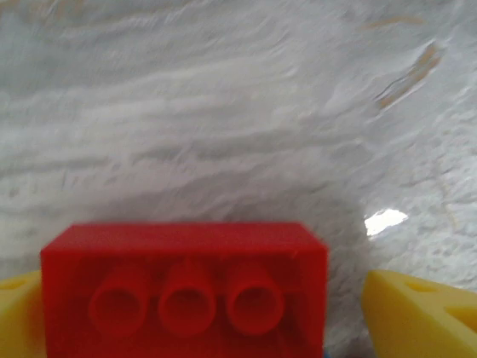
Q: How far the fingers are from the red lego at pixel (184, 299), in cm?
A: 1.7cm
